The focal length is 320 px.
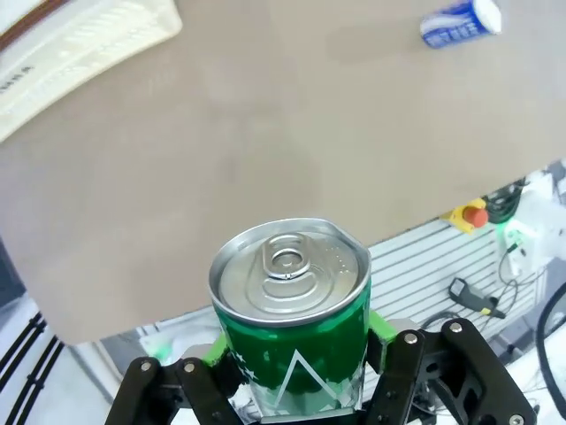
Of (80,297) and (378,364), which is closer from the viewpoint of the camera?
(378,364)

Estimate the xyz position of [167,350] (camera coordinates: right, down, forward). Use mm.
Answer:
(-242, 278, 604)

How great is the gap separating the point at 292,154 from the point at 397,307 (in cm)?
46.3

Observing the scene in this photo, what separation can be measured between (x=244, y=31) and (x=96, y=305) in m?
0.45

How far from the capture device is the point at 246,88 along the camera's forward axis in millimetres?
378

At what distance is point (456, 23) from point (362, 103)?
169 mm

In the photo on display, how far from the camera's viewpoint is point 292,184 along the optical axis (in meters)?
0.42

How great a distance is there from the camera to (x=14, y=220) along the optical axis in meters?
0.37

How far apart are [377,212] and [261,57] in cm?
26.7

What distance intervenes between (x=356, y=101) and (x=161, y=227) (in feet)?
1.02

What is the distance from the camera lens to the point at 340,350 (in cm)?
10.1

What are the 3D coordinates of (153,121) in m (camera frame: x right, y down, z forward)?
(-0.165, -0.121, 0.373)

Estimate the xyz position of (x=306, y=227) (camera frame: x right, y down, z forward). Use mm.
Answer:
(9, 4, 126)

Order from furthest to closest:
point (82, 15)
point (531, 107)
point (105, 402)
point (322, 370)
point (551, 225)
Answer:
point (105, 402) → point (551, 225) → point (531, 107) → point (82, 15) → point (322, 370)

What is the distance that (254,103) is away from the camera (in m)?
0.39

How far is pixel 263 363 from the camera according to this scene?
0.10m

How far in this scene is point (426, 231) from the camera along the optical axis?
628mm

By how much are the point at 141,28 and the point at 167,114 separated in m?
0.12

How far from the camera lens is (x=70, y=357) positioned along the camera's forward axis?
135.3 centimetres

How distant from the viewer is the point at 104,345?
1406mm

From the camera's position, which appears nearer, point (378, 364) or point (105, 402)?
point (378, 364)

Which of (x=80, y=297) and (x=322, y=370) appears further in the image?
(x=80, y=297)

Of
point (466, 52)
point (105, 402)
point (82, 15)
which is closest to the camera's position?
point (82, 15)
